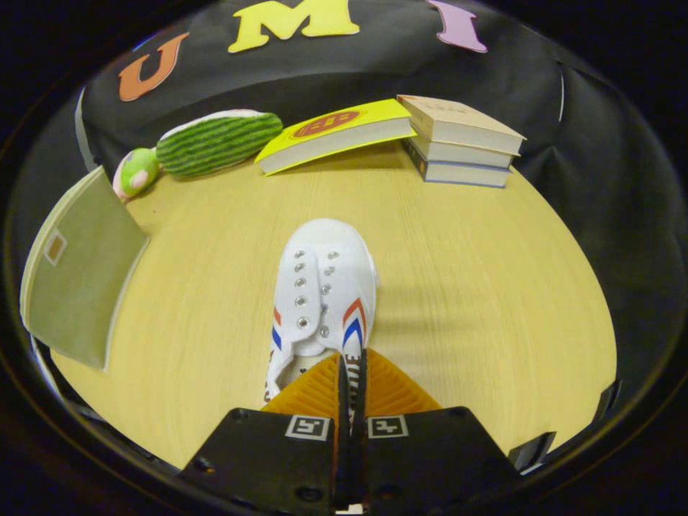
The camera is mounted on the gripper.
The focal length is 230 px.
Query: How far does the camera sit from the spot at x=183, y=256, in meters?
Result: 0.262
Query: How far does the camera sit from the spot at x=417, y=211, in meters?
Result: 0.303
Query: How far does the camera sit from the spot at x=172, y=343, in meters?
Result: 0.183
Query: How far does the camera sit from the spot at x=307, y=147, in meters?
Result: 0.341
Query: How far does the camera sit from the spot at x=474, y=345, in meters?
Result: 0.179
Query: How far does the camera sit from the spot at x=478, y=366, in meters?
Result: 0.164
